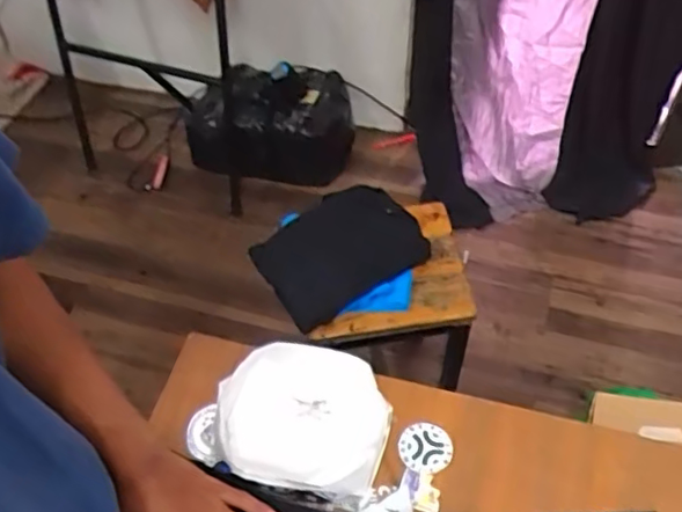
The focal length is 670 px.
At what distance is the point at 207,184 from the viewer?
216.4 cm

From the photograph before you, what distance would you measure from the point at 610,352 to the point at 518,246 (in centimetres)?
39.8

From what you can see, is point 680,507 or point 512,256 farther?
point 512,256

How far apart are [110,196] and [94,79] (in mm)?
438

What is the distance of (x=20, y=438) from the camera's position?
0.414m

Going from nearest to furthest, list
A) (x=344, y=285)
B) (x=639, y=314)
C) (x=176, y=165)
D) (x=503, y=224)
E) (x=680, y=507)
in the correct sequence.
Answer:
(x=680, y=507), (x=344, y=285), (x=639, y=314), (x=503, y=224), (x=176, y=165)

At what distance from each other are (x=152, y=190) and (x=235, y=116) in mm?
397

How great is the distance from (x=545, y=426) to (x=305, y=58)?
1.526m

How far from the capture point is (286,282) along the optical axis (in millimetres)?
1199

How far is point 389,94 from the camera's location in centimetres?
206.5

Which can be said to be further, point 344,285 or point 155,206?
point 155,206

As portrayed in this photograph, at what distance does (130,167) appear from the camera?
2184 millimetres

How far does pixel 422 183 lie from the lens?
2.112 metres

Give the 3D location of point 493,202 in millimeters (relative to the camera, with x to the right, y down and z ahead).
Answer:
(472, -166, 2057)

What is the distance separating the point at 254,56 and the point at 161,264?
2.263 feet

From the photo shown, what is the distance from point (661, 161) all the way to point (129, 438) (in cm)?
212.6

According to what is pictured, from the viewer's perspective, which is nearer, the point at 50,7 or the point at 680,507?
the point at 680,507

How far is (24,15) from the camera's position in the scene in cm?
207.9

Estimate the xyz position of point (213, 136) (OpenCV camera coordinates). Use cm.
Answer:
(-39.6, -37.3, 207.4)

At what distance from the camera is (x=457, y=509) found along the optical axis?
0.702m

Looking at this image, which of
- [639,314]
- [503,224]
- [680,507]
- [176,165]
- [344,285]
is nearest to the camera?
[680,507]

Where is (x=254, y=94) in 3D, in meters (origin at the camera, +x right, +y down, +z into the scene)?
(-0.256, -0.477, 1.968)

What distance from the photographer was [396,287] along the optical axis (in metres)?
1.202
